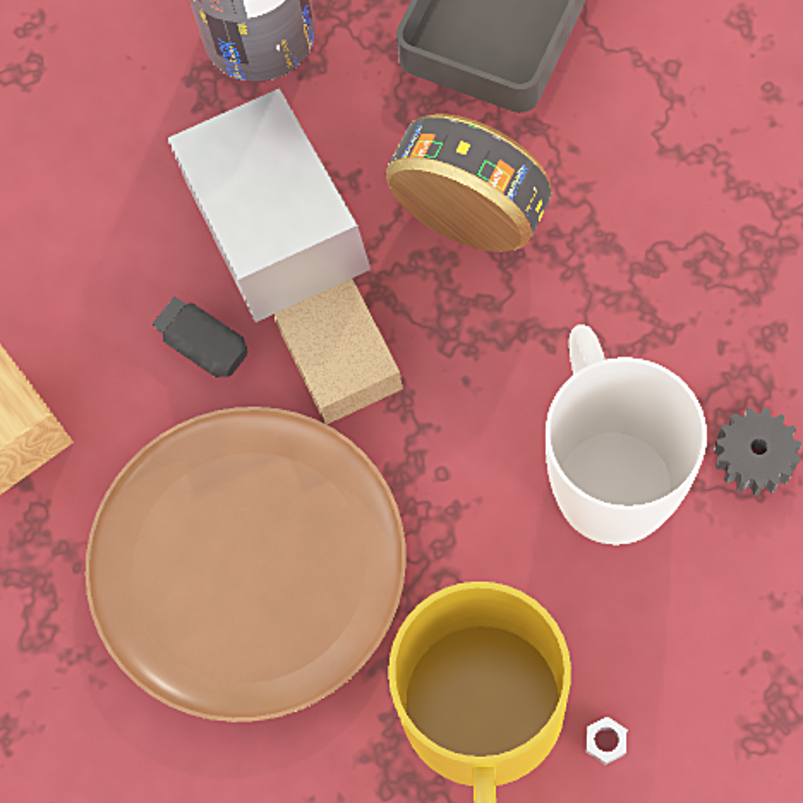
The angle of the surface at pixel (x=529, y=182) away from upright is 36 degrees.
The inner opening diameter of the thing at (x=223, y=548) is 161 mm.
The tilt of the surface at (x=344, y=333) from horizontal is 0 degrees.
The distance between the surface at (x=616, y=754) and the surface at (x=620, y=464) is 151 mm.
